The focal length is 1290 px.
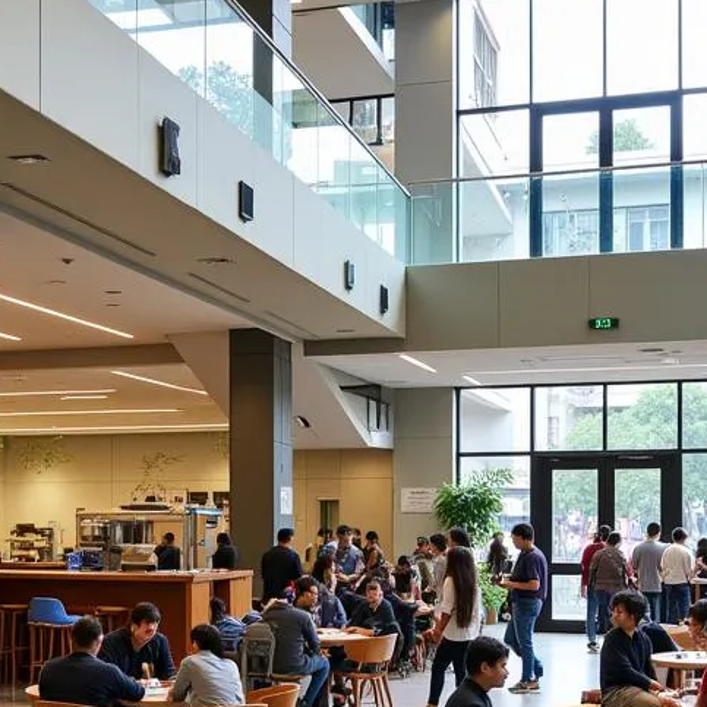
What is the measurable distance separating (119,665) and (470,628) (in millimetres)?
3190

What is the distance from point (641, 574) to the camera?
15539 millimetres

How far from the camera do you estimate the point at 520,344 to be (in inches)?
593

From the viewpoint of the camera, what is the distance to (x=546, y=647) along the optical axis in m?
16.6

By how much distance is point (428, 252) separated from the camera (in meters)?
15.4

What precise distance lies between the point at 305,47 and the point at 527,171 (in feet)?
12.2

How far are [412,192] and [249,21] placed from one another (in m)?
5.13

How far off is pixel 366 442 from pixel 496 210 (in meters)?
4.91

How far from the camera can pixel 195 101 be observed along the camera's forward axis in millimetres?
9113

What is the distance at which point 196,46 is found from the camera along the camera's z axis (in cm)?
934

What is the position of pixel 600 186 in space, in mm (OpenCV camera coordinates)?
(2786, -1866, 14915)

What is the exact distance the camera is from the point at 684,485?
18974 millimetres

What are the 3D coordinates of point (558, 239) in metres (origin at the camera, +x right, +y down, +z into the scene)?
(2.34, -1.29, 15.03)

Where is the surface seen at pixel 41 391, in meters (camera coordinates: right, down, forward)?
(-4.71, 0.58, 19.40)

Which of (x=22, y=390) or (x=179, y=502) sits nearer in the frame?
(x=22, y=390)

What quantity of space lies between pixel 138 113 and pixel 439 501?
11948mm

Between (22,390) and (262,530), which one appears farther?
(22,390)

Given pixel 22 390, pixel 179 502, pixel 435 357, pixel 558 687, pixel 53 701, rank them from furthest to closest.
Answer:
1. pixel 179 502
2. pixel 22 390
3. pixel 435 357
4. pixel 558 687
5. pixel 53 701

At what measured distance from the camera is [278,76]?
11331mm

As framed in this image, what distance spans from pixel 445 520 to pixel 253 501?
497 cm

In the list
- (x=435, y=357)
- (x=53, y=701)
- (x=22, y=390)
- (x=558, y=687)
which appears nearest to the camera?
(x=53, y=701)

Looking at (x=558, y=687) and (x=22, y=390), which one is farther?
(x=22, y=390)

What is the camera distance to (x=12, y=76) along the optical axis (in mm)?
6658
